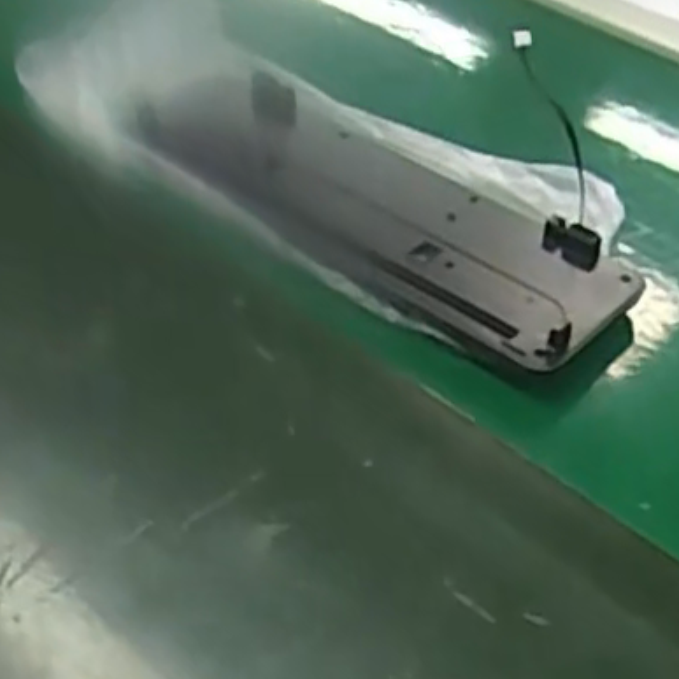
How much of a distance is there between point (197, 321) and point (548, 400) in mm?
201

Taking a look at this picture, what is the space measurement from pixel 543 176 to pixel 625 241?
0.215 ft

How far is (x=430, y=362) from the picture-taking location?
0.597 metres

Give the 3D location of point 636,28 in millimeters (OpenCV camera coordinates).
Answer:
(225, -236, 819)

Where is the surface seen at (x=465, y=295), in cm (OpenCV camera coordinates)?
(7.2, -2.5, 62.1)

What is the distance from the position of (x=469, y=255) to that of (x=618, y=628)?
0.249 m

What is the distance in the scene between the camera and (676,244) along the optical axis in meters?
0.662

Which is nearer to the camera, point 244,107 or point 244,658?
point 244,658

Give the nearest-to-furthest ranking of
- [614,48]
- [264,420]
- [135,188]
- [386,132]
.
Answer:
1. [264,420]
2. [386,132]
3. [135,188]
4. [614,48]

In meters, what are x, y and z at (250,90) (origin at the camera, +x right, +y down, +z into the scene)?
(-0.065, -0.182, 0.809)

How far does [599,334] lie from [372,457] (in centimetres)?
14.5

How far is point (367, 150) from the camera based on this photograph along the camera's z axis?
72.5 centimetres

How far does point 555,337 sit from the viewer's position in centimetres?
57.9

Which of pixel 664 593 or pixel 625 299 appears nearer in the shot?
pixel 664 593

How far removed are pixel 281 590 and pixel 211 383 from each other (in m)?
0.145

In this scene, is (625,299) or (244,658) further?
(625,299)

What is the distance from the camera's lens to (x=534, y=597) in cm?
48.2

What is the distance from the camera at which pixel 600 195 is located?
0.657 metres

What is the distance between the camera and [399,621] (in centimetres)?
47.4

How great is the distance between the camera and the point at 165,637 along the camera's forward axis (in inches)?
19.36

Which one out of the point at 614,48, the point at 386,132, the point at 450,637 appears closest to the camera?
the point at 450,637

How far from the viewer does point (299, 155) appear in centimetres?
75.7

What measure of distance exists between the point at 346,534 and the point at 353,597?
34mm
